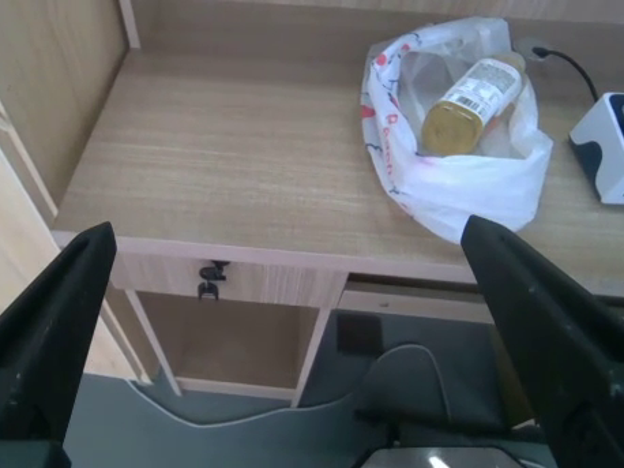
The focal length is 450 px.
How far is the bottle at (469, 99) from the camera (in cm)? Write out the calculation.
True size ≈ 5.7 cm
Edge pixels: (453, 86), (492, 118)
Size in the image = √((492 - 453)² + (118 - 86)²) = 50 px
Distance = focal length × true size / size in the image = 450 × 5.7 / 50 = 51.3 cm
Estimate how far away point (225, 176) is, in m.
0.515
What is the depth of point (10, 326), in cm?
9.0
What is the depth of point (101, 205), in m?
0.489
